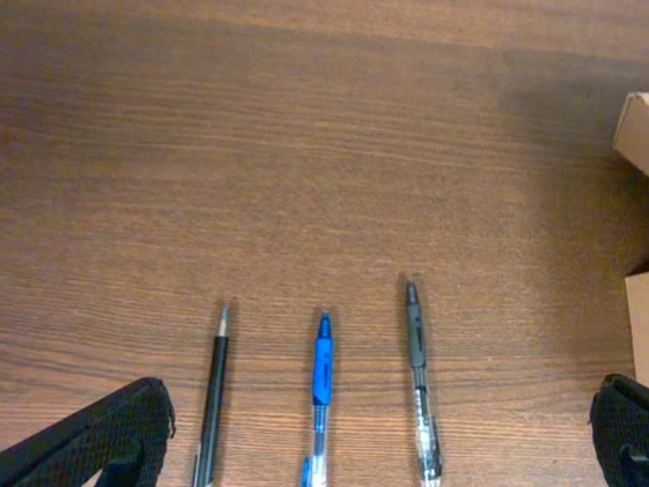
[request] Which of the blue pen near x=322, y=372 or the black pen near x=204, y=461 is nearest the gripper's fingertips?
[a] the blue pen [b] the black pen
[reply] [a] the blue pen
[request] Would the grey pen near x=430, y=459 remain out ahead of the end effector after it moves 20 cm forward?
[a] Yes [b] No
[reply] [b] No
[request] how far up or down should you move the gripper, in its own frame, to line up on the grey pen near x=430, y=459?
[a] down 16.9 cm [b] up 16.9 cm
[reply] [a] down 16.9 cm
[request] The grey pen near x=430, y=459, left of the hand or right of it?
[a] right [b] left
[reply] [a] right
